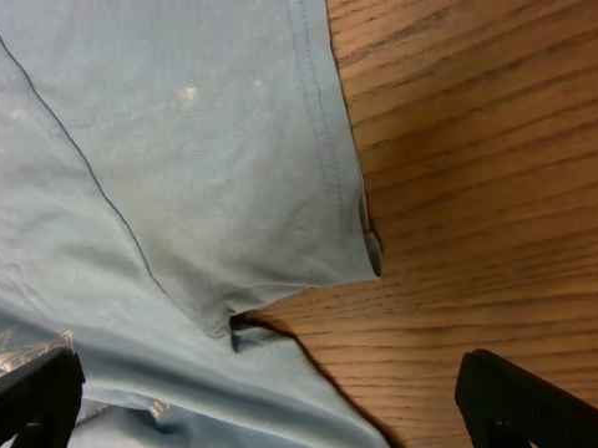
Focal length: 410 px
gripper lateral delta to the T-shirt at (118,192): 78 mm to the left
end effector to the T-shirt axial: 122 mm
